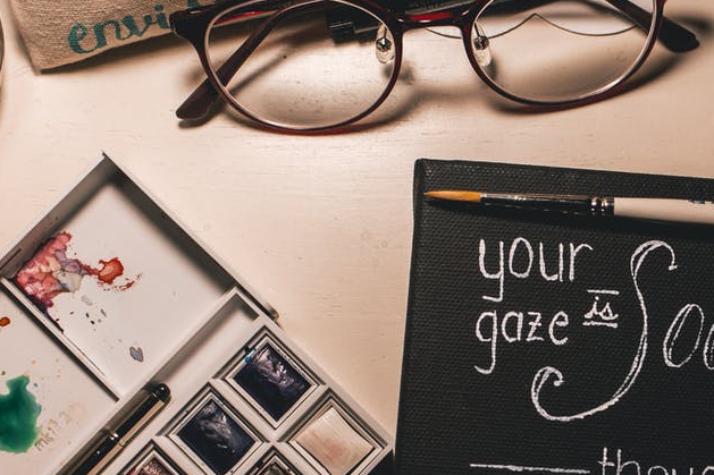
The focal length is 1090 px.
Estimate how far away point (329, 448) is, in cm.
26.9
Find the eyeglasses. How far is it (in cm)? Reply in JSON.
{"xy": [463, 2], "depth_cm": 28.7}
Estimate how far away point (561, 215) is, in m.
0.270
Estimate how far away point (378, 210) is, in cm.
28.8
